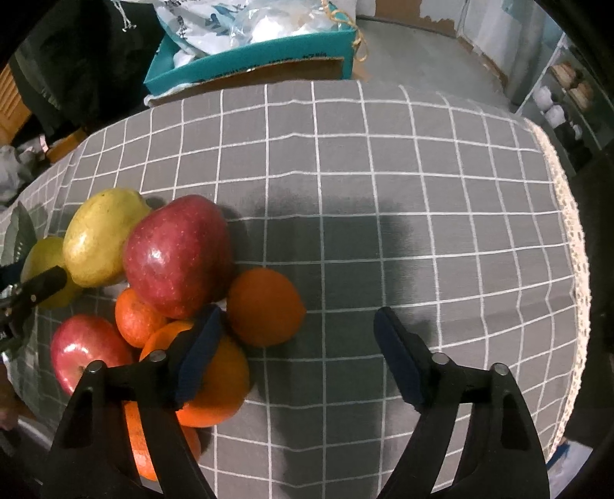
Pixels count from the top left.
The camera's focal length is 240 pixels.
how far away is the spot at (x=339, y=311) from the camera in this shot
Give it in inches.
5.8
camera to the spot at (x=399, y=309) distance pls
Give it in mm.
144
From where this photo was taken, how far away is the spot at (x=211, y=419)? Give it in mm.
96
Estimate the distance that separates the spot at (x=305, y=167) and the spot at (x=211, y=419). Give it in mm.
176
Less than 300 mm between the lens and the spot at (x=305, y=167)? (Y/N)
Y
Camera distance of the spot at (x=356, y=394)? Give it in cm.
13.1
